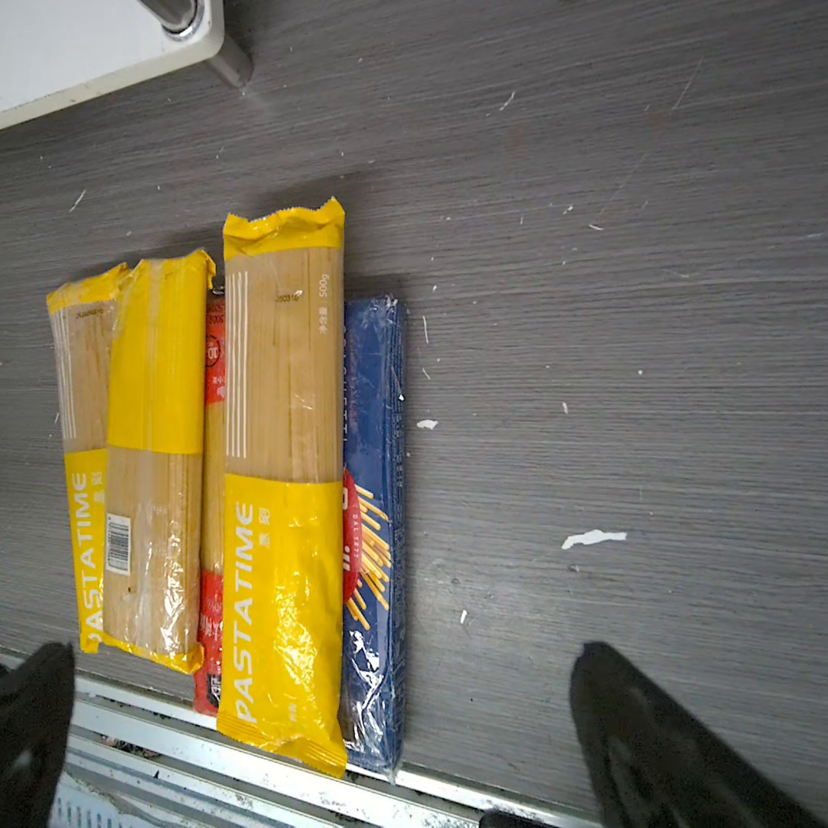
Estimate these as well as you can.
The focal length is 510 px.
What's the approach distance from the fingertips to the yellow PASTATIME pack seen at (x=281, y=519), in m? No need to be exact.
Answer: Close to 0.17 m.
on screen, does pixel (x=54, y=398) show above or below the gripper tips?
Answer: In the 2D image, pixel (x=54, y=398) is above the gripper tips.
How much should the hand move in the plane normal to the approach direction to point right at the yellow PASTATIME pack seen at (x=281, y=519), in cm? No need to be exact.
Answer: You'd move 4 cm to the left and 12 cm down.
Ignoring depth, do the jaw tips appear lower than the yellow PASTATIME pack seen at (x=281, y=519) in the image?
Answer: Yes.
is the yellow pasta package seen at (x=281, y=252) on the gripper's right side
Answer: no
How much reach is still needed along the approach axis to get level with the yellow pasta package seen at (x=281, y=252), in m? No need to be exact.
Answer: 0.24 m in the pointing direction.
